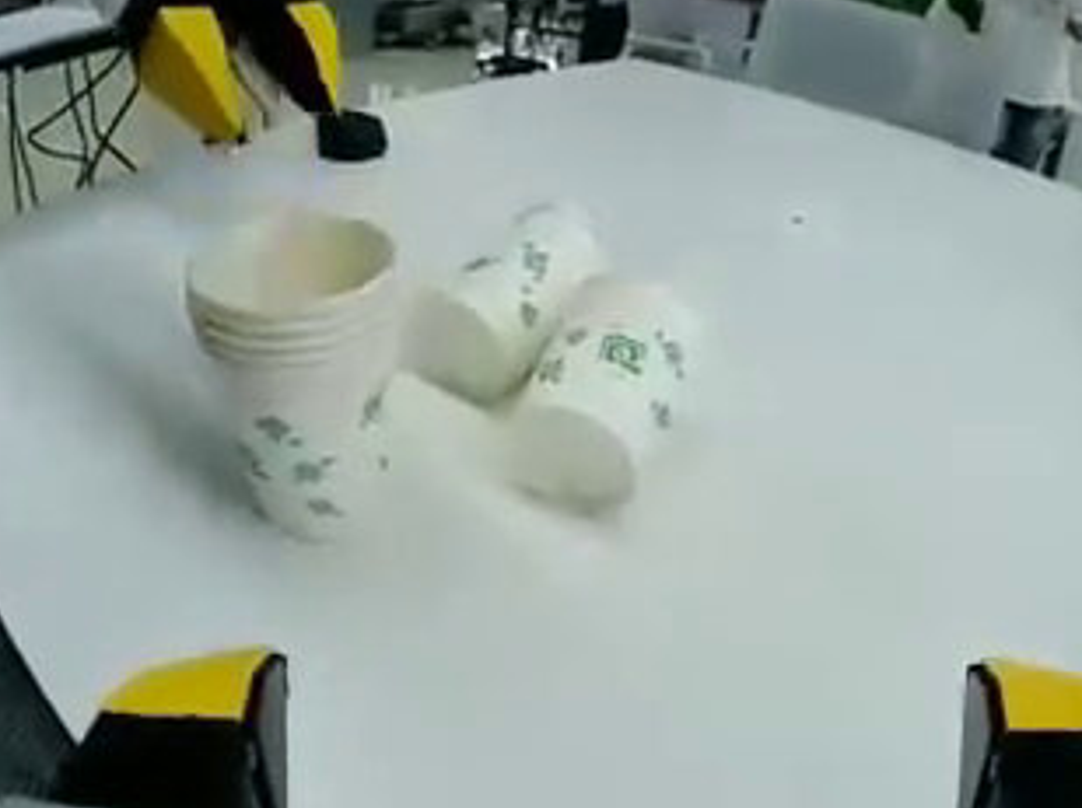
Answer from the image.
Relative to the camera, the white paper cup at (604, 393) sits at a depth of 11 in.
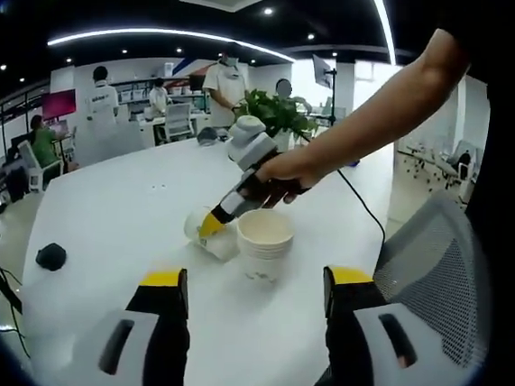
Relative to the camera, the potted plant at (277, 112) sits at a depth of 32 in.
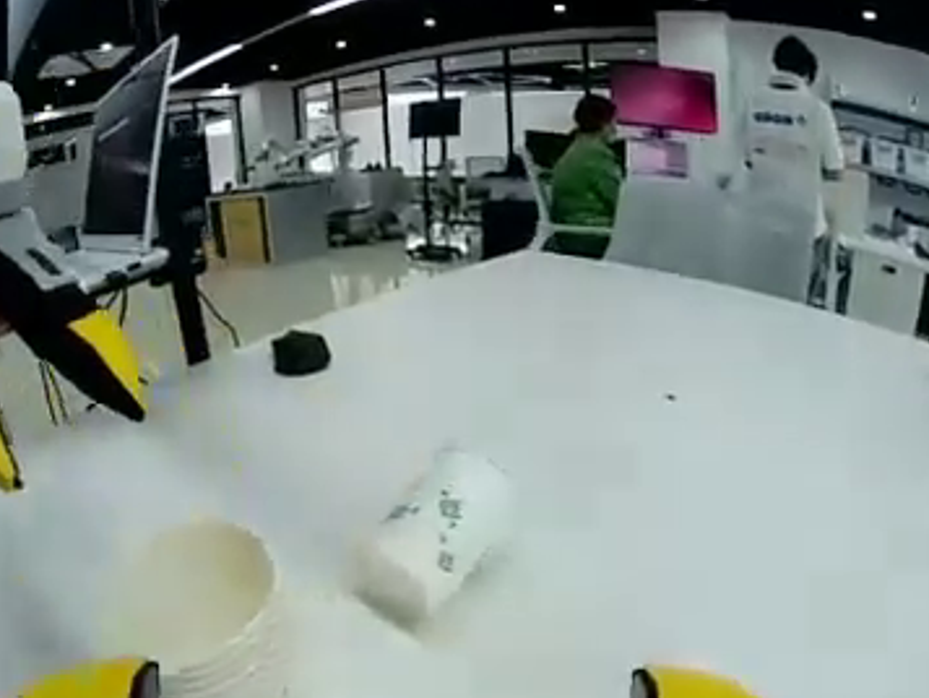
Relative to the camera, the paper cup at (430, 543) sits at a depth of 11 in.
